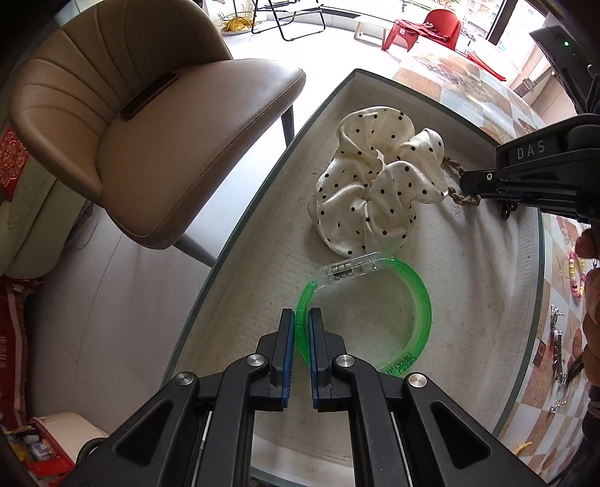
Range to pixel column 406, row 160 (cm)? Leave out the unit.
10.6
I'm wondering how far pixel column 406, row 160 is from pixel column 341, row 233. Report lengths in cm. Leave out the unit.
5.5
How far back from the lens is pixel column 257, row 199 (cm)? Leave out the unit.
12.1
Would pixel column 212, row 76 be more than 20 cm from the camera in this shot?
Yes
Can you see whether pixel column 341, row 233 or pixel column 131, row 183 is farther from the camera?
pixel column 131, row 183
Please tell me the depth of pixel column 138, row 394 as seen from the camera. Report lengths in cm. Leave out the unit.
60.2
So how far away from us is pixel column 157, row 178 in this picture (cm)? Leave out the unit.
29.9
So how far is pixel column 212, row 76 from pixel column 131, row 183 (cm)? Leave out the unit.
29.6
